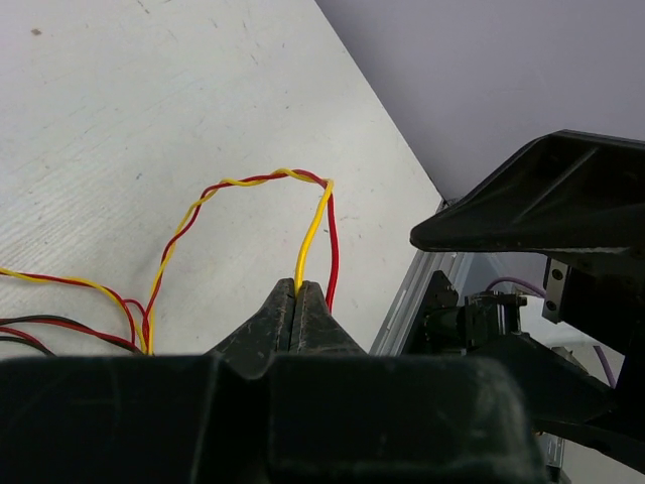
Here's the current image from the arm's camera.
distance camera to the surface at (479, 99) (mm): 627
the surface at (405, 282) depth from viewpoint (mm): 603
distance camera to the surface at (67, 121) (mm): 334
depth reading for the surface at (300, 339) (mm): 89
